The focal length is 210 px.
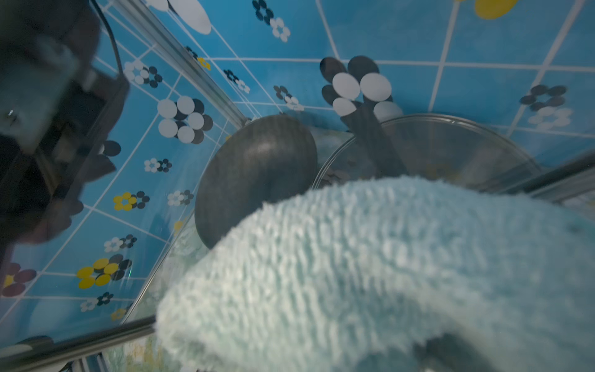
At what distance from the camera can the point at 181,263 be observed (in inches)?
20.58

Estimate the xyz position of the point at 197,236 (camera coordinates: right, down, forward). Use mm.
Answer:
(-292, 133, 541)

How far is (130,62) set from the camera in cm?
49.1

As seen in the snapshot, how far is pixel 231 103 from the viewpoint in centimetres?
64.8

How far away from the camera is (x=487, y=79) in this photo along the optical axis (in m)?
0.26

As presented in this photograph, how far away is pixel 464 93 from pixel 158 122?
68.5 cm

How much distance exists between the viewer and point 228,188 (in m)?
0.53

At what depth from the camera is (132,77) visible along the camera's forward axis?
500 millimetres

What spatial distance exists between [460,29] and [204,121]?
659 millimetres

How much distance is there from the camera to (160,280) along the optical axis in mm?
522

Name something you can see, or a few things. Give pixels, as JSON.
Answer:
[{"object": "cloth", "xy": [370, 273]}]

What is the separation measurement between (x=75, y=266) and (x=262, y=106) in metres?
0.58

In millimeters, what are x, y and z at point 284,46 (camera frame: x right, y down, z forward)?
(-43, -226, 371)

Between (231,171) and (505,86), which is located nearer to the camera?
(505,86)

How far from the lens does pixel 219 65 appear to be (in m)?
0.52

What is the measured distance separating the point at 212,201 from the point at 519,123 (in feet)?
1.92

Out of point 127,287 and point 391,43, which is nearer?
point 391,43

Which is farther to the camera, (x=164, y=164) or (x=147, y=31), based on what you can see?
(x=164, y=164)
